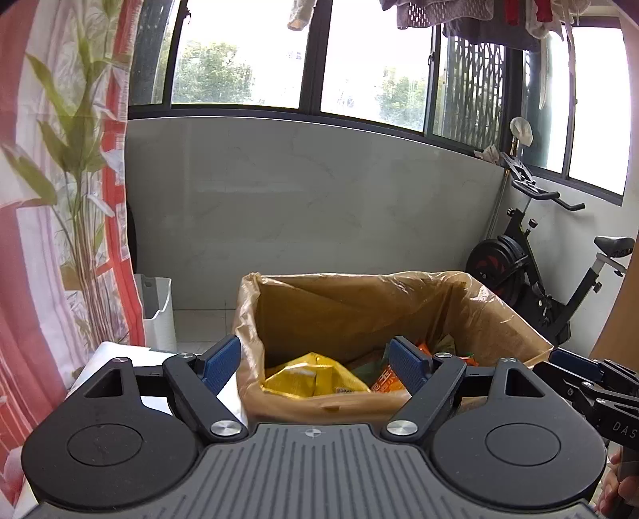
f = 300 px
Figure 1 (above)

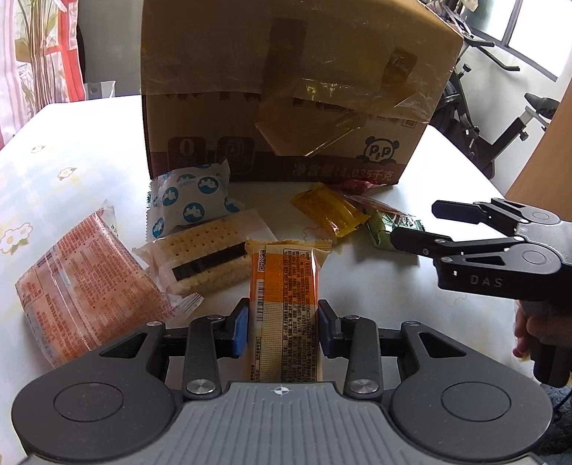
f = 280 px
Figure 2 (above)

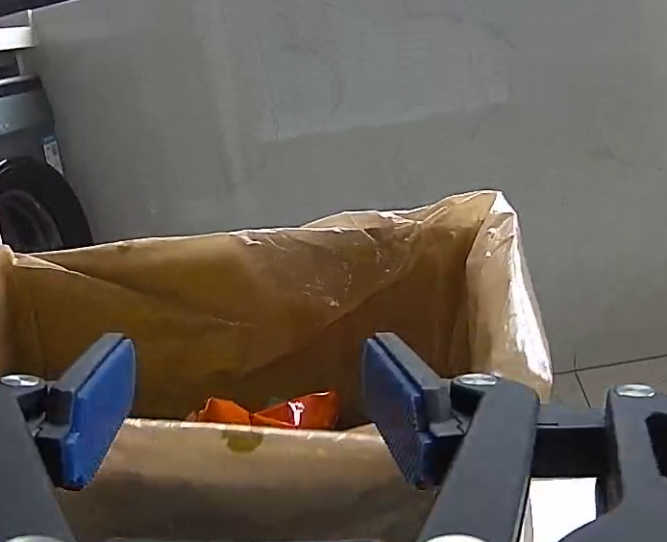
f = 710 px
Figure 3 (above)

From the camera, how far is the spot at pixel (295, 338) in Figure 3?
approximately 0.38m
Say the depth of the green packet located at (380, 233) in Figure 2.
approximately 0.24m
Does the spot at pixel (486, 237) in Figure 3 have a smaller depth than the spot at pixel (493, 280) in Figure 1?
yes
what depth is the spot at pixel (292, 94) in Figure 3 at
approximately 1.45m
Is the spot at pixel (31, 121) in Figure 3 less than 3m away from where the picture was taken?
yes
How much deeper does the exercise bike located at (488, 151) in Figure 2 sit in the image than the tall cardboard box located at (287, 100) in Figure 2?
approximately 0.91m
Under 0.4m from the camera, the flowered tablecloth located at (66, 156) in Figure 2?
yes
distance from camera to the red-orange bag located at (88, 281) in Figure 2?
approximately 0.12m
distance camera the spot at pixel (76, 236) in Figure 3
approximately 1.45m
